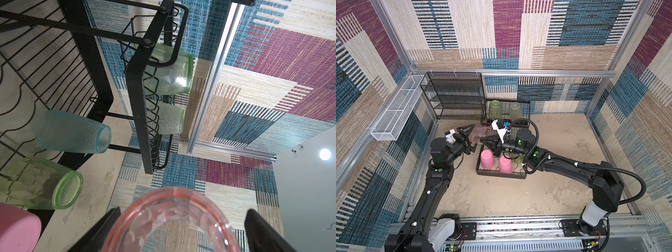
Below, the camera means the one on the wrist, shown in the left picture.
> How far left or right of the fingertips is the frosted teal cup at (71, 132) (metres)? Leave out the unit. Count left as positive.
0.210
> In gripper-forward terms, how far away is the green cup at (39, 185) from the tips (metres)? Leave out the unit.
0.125
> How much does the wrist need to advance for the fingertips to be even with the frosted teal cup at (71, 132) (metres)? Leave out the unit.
0.199
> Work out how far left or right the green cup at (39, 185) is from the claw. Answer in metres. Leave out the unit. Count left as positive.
0.234
